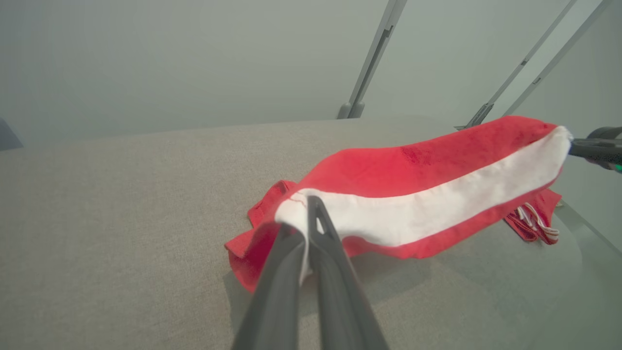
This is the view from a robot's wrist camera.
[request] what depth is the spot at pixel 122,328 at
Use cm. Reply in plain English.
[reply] I'd say 19.8 centimetres.
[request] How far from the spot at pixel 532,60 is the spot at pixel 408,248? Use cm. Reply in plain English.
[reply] Just about 138.2 centimetres.
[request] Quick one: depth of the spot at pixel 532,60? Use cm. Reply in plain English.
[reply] Roughly 102.5 centimetres from the viewpoint.
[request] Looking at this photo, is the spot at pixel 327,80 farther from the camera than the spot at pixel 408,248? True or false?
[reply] true
